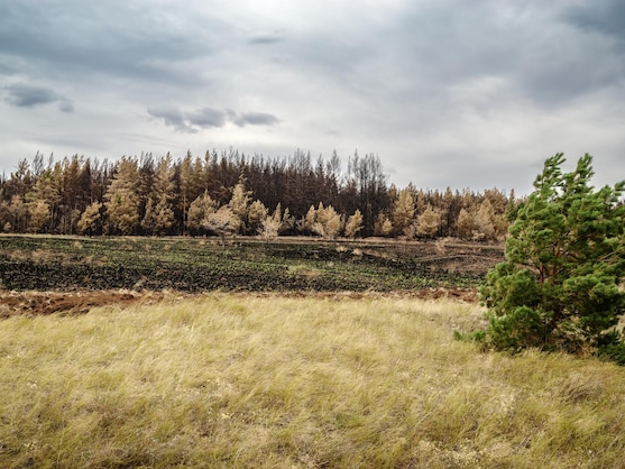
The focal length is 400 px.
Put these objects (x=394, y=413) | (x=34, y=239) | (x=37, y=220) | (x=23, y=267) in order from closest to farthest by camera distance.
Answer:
1. (x=394, y=413)
2. (x=23, y=267)
3. (x=34, y=239)
4. (x=37, y=220)

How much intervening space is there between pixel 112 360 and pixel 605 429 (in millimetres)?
6160

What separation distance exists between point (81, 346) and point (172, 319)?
225 cm

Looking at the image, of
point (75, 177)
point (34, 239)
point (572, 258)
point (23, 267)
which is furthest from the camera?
point (75, 177)

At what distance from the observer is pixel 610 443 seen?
13.3 ft

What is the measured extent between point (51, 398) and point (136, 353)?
149cm

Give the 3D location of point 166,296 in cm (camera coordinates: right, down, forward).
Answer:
(-413, 177, 1149)

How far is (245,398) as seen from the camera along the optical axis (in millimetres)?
4596

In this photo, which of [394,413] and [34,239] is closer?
[394,413]

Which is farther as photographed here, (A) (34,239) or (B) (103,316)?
(A) (34,239)

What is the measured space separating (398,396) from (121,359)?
12.4ft

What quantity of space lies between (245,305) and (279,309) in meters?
0.84

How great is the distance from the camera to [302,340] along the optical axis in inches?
279

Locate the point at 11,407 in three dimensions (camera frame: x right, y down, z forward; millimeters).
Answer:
(-2965, 1710, 4029)

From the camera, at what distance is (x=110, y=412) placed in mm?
4139

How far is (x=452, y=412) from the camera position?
4.58 metres

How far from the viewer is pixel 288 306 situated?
10356mm

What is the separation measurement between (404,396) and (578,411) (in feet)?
6.80

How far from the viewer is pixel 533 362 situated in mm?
6204

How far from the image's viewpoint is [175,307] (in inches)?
347

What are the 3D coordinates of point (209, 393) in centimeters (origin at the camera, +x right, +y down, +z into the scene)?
(-121, 186, 473)

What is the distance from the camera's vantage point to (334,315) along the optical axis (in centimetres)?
954
